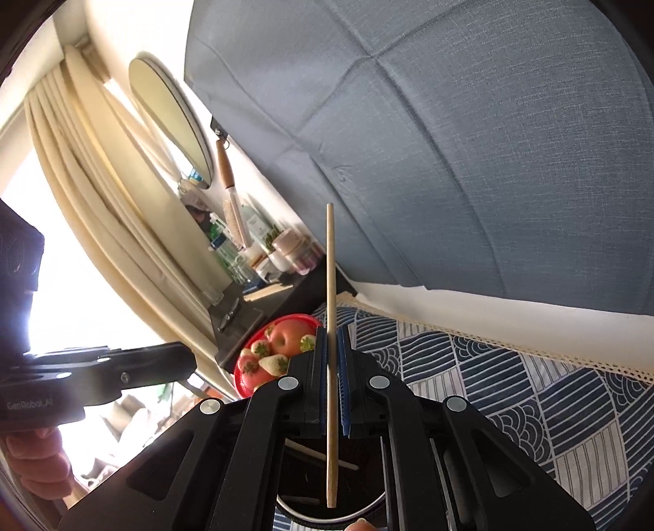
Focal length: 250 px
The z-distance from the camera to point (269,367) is 339 millimeters.
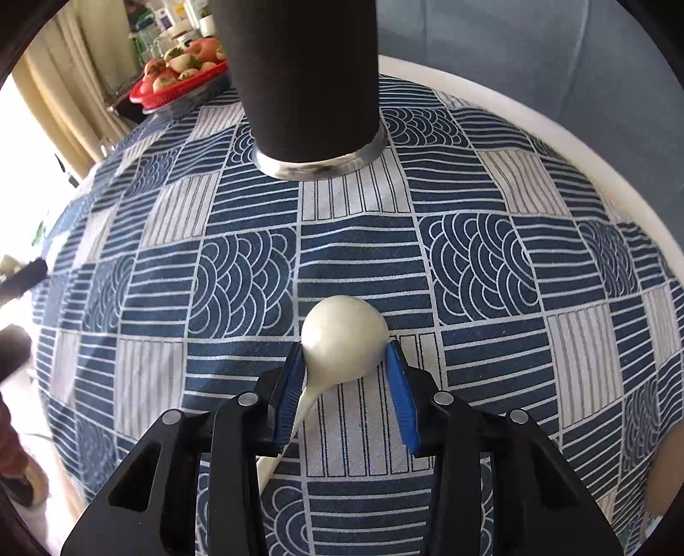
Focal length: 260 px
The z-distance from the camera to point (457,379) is 118 millimeters.
